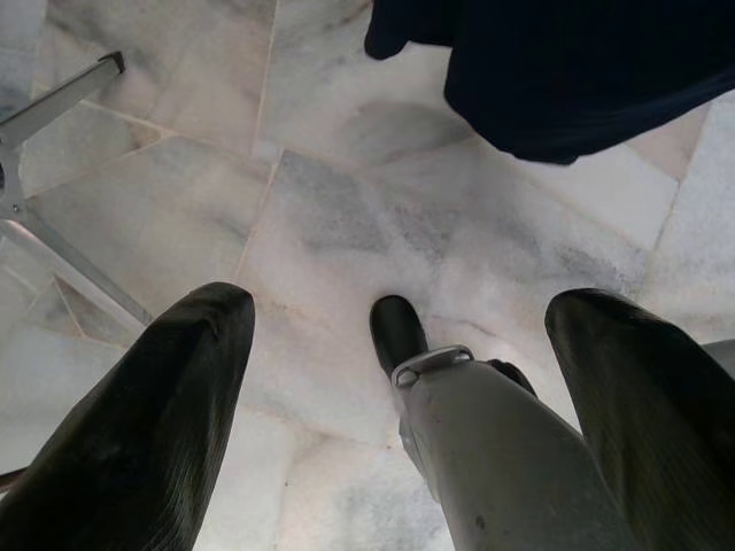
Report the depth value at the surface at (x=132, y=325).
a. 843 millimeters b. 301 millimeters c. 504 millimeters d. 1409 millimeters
c
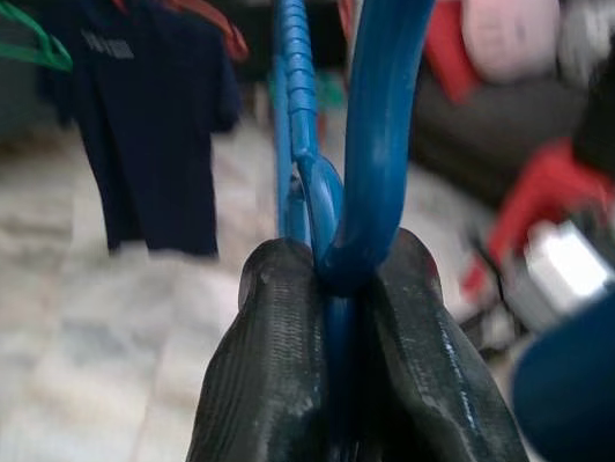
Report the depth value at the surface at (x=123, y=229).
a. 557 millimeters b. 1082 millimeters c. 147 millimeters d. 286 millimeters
b
